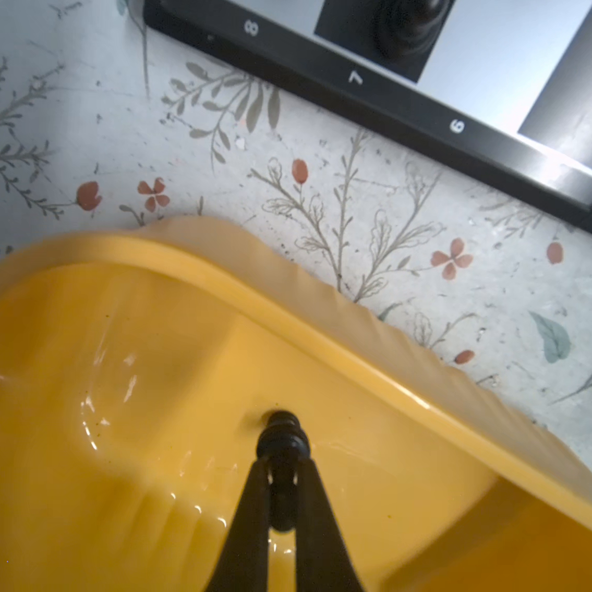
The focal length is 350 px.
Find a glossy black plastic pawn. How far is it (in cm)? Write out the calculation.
Location: (414, 6)
Edges: (381, 4), (439, 30)
Size in pixels = sqrt((439 - 381)^2 + (30 - 4)^2) = 64 px
Real size: about 1.6 cm
Distance = focal length * real size / size in pixels = 350 * 1.6 / 64 = 8.8 cm
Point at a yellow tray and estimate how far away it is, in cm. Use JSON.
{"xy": [129, 345], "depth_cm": 15.7}
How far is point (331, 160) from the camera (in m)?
0.122
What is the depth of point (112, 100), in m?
0.122
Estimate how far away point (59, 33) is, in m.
0.116
